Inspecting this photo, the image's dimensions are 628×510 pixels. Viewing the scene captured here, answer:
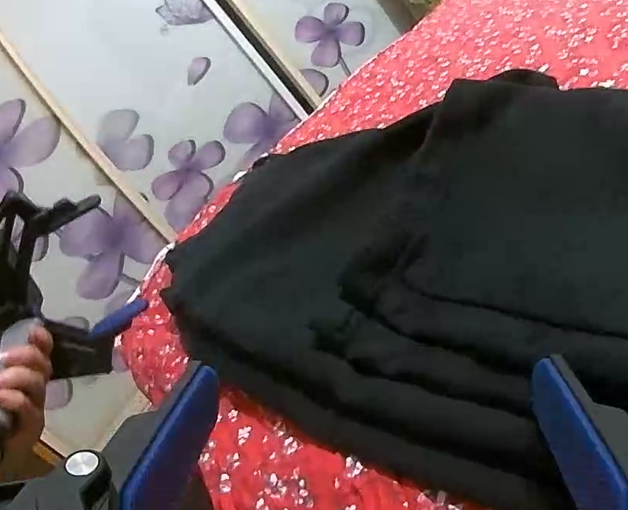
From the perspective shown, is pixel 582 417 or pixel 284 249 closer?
pixel 582 417

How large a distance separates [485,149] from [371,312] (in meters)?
0.09

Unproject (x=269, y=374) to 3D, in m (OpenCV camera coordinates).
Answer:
(-0.024, 0.063, 0.245)

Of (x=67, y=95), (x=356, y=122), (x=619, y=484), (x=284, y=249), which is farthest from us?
(x=67, y=95)

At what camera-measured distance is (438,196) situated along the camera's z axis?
0.21 metres

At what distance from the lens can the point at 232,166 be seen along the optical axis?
1.74 metres

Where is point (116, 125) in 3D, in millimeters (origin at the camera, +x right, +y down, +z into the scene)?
(-697, -436, 1508)

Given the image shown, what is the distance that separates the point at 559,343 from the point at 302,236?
19.7cm

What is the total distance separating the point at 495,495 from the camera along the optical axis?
11.7 centimetres

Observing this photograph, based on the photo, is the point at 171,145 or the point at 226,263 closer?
the point at 226,263

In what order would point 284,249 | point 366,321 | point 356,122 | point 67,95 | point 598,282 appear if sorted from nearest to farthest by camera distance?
point 598,282 < point 366,321 < point 284,249 < point 356,122 < point 67,95

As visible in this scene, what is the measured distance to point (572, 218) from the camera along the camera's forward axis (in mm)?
155

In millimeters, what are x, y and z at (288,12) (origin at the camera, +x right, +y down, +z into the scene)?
(-132, -1015, 1816)

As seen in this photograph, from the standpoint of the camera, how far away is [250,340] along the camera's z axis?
26.5 cm

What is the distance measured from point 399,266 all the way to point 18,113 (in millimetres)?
1589

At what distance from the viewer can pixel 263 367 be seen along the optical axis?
25.0 cm

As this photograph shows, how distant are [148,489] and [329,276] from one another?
0.18 meters

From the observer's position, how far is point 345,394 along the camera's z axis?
0.615 feet

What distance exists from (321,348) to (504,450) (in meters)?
0.11

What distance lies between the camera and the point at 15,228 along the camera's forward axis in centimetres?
31.7

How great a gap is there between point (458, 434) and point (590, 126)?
13.5 cm

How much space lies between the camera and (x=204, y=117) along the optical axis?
1.68 metres

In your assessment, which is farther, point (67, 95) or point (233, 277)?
point (67, 95)
